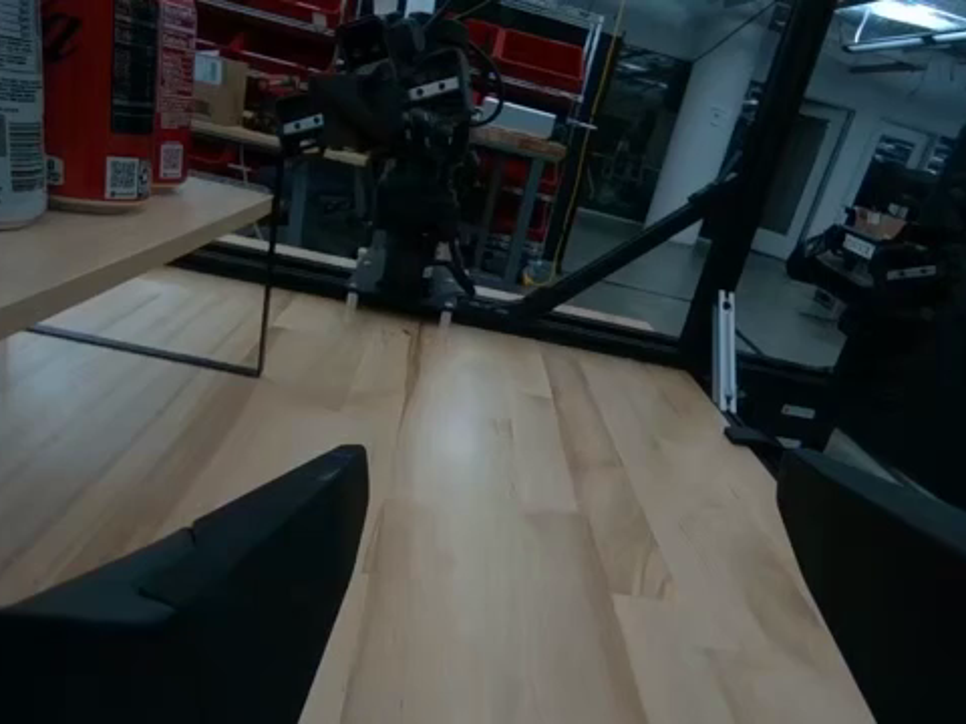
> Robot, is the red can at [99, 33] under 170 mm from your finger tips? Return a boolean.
false
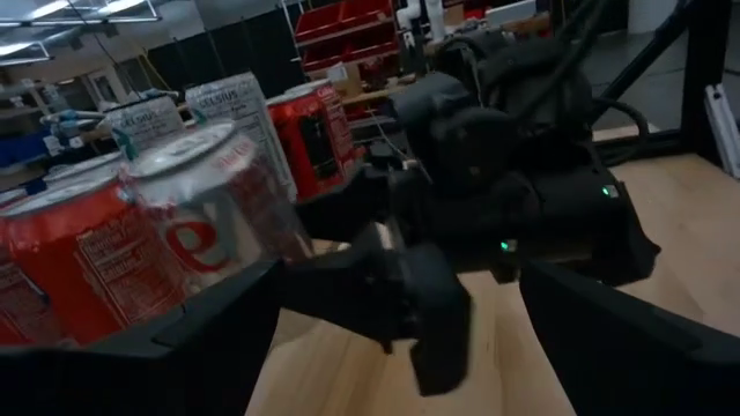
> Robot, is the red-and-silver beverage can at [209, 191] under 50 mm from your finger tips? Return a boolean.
false
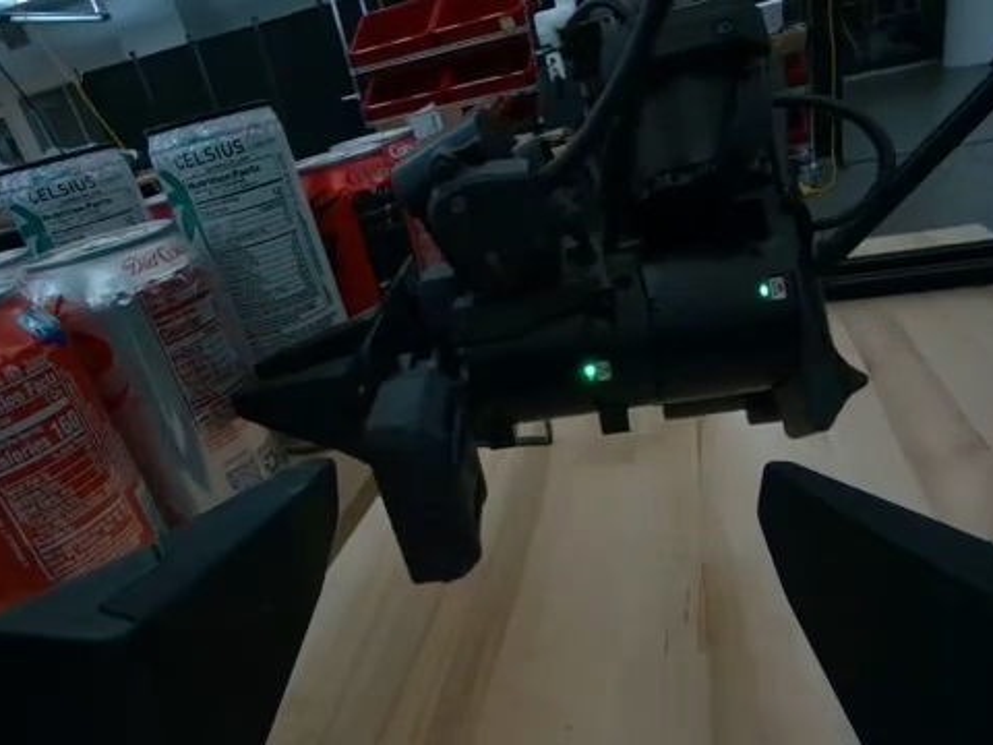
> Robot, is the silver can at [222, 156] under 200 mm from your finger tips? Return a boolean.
false
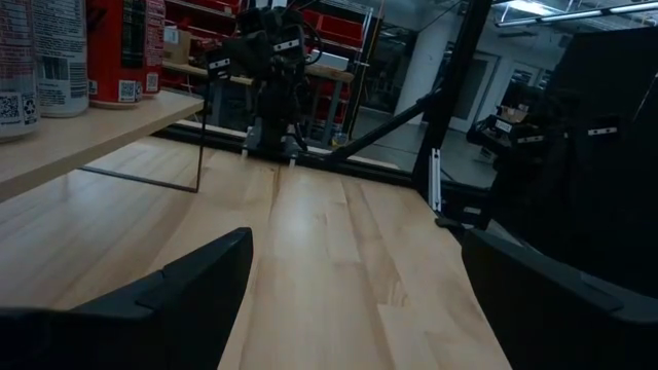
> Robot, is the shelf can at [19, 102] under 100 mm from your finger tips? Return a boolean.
false
